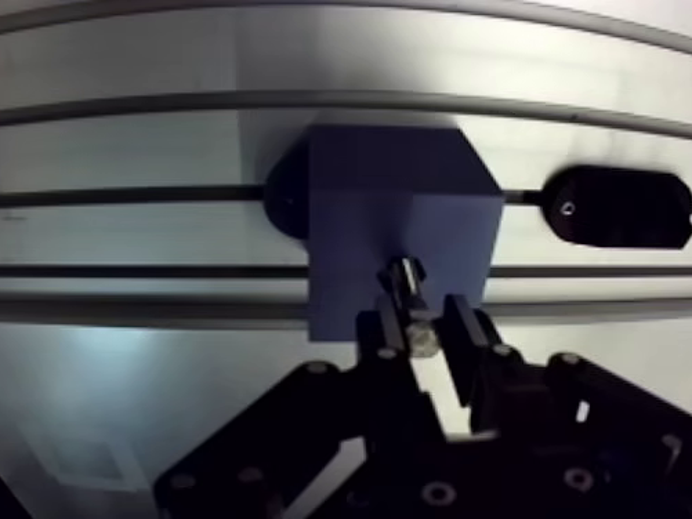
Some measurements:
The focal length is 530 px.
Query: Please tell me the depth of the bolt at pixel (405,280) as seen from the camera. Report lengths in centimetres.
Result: 19.5 cm
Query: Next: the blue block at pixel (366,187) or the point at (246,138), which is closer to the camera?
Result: The blue block at pixel (366,187)
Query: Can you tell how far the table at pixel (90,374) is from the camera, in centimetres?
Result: 32.2 cm
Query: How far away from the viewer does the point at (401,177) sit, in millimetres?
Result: 205 mm
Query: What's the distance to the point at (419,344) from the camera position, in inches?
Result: 6.8 in
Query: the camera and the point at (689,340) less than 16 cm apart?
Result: No
